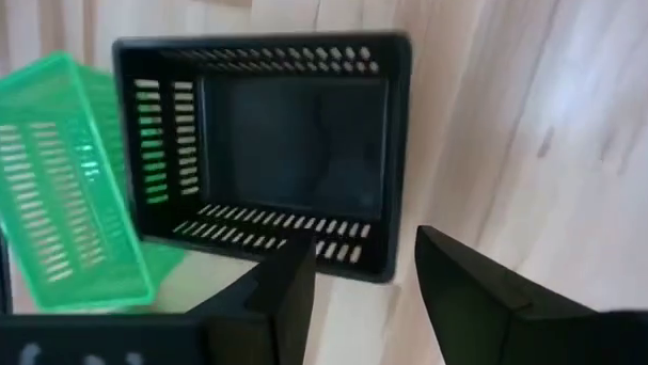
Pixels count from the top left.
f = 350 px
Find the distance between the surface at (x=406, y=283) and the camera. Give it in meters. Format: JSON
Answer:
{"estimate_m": 0.224}
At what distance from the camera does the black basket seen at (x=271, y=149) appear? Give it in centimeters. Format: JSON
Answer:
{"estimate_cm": 23.2}
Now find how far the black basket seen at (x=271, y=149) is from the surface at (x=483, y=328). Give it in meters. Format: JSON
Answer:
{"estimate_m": 0.187}
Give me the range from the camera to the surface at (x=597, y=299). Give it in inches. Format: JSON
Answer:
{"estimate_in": 7.4}
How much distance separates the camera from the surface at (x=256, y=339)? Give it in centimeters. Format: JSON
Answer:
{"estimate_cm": 5.0}
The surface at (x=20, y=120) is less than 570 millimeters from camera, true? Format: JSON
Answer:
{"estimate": true}
